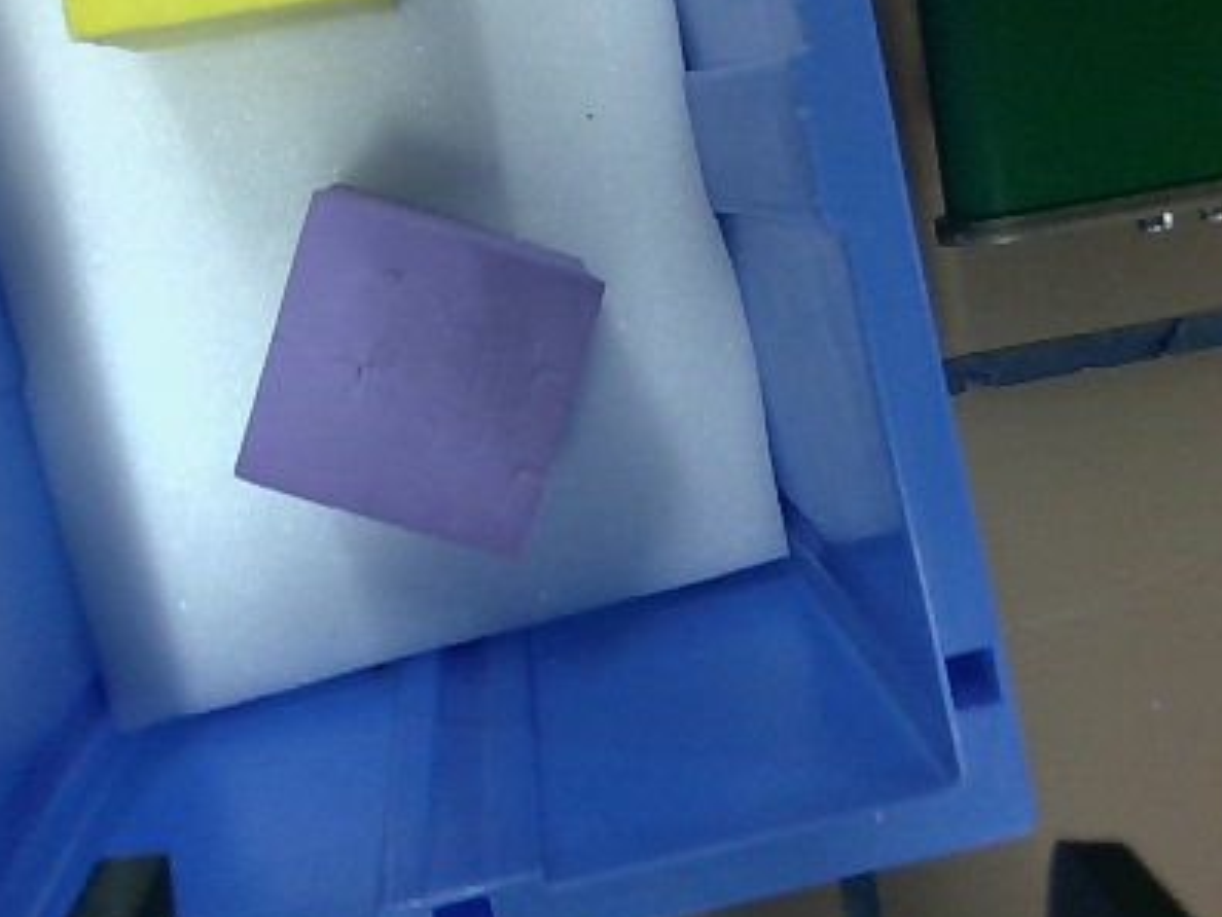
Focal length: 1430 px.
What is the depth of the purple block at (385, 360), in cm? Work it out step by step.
Physical size ≈ 6.0 cm
Edges: (277, 329), (570, 414)
Size in pixels = √((570 - 277)² + (414 - 329)²) = 305 px
Depth = focal length · physical size / size in pixels = 1430 · 6.0 / 305 = 28.1 cm
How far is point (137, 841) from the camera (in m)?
0.304
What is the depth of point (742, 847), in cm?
24.7
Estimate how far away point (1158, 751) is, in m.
0.393
